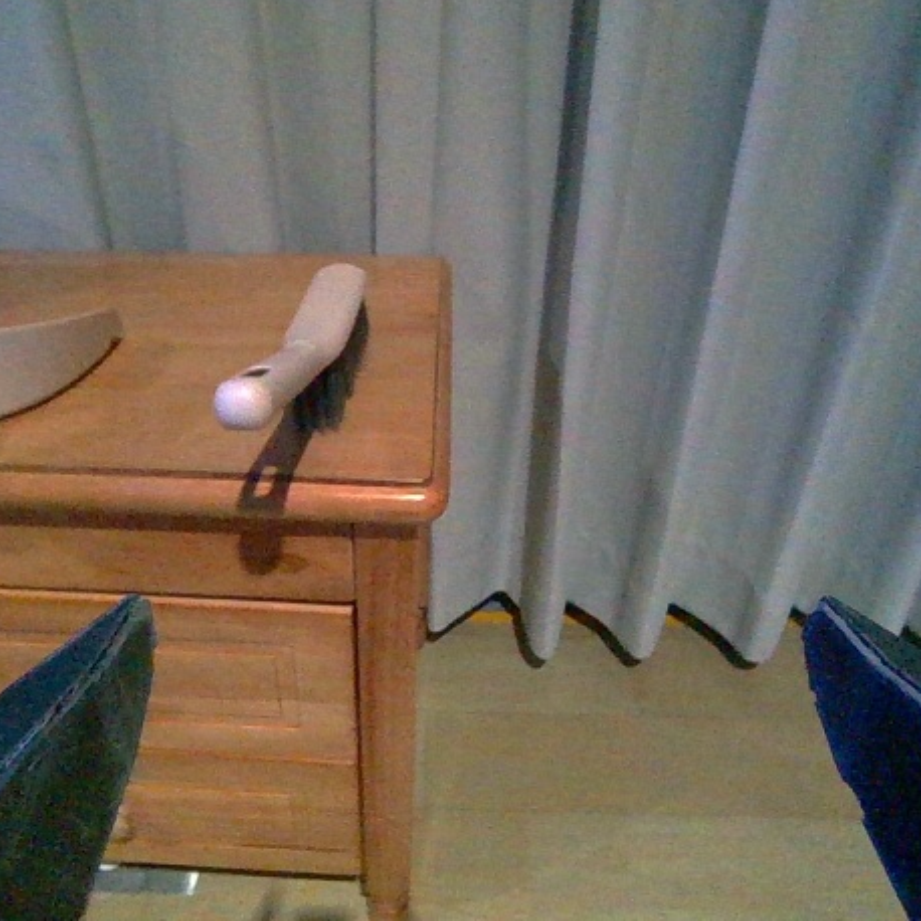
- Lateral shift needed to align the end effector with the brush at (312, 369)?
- Left: 59 millimeters.
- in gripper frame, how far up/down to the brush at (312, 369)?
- Down: 104 millimeters.
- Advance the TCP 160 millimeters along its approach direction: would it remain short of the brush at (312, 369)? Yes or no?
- Yes.
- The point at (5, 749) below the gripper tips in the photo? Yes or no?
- Yes.
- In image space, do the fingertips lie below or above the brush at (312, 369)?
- Below.
